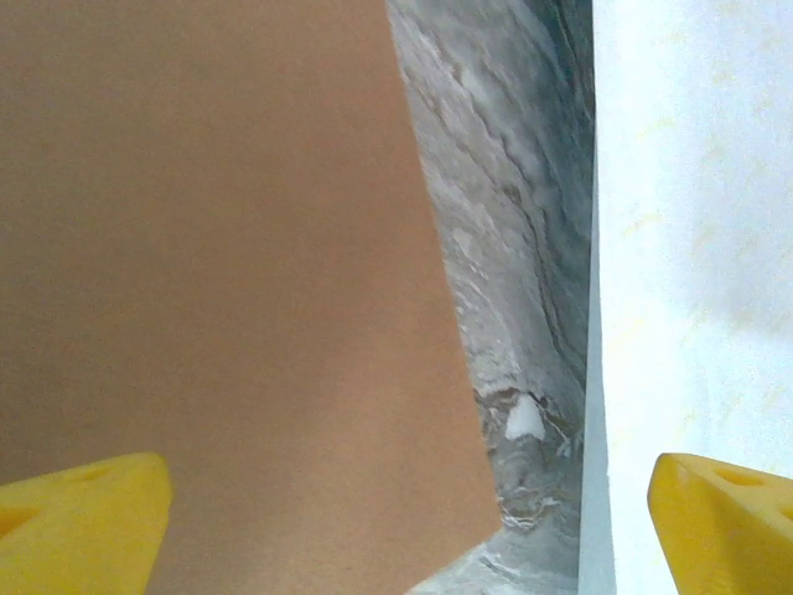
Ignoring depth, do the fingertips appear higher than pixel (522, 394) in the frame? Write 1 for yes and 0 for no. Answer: 0
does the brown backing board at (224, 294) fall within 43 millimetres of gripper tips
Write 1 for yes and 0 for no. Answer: 0
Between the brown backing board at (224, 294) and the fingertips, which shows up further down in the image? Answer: the fingertips
